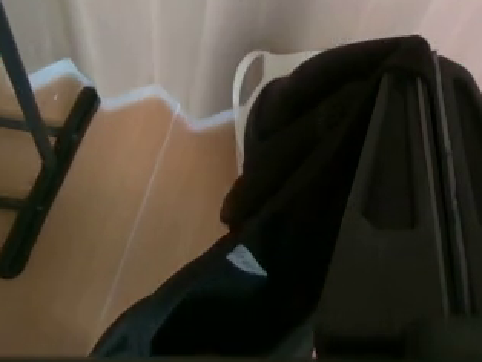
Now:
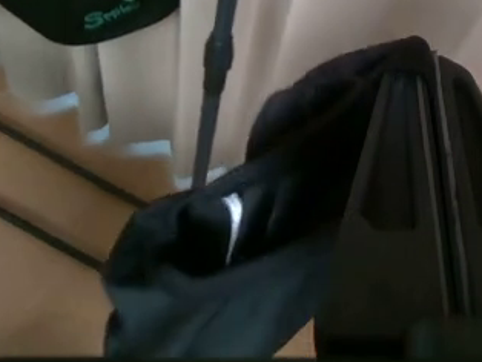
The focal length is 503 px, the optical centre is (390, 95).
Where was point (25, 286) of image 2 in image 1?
out of view
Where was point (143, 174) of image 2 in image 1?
out of view
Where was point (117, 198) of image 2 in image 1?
out of view
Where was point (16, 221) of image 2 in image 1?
out of view
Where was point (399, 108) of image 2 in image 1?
on the gripper
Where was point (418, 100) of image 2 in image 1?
on the gripper
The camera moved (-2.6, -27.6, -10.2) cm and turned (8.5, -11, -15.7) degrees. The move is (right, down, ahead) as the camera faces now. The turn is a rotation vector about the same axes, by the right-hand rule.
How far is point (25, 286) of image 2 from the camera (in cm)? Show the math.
In image 1: out of view, so can't triangulate
Depth ~ 107.5 cm
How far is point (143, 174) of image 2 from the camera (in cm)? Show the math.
In image 1: out of view, so can't triangulate
Depth ~ 131.2 cm
